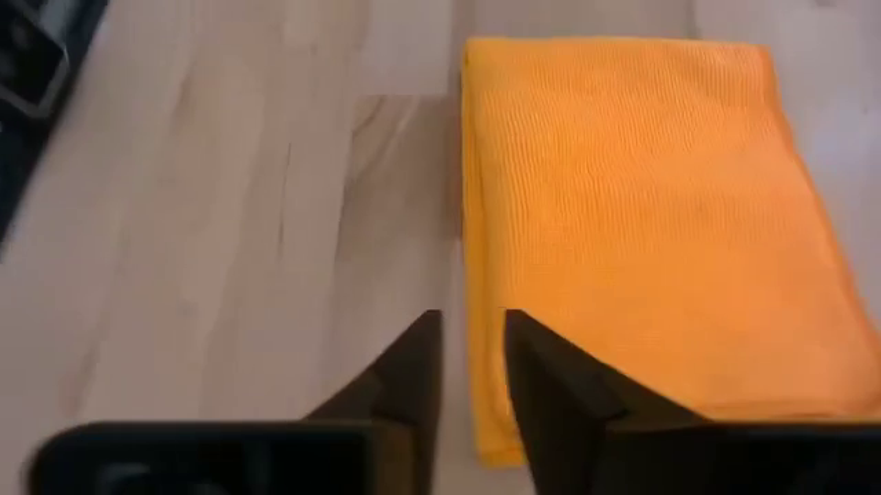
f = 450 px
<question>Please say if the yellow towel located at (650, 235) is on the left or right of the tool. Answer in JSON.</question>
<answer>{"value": "right"}</answer>
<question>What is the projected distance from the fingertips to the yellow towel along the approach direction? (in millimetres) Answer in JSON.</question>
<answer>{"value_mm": 78}</answer>
